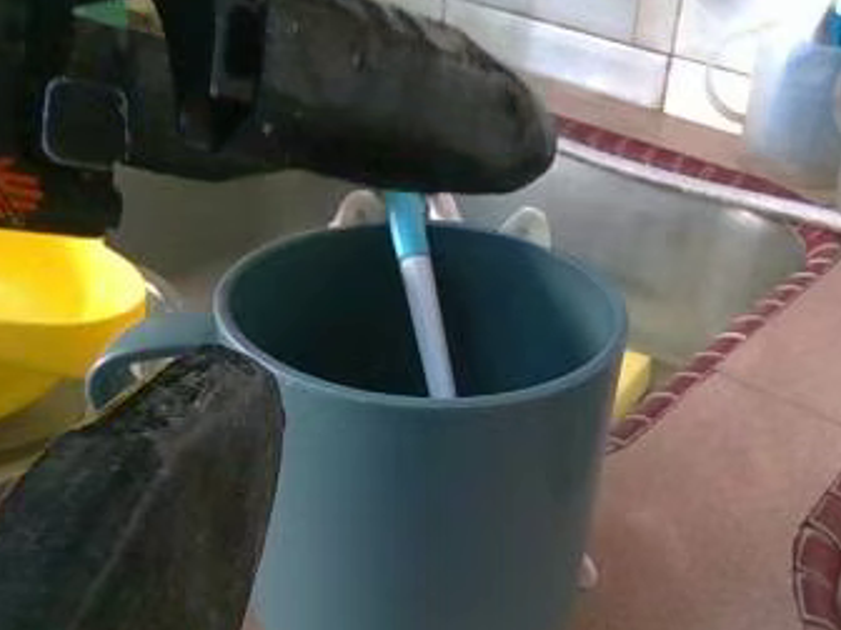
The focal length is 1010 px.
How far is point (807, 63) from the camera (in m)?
0.533
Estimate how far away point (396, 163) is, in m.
0.164
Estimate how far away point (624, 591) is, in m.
0.276
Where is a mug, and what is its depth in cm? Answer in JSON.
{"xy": [431, 516], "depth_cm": 18.7}
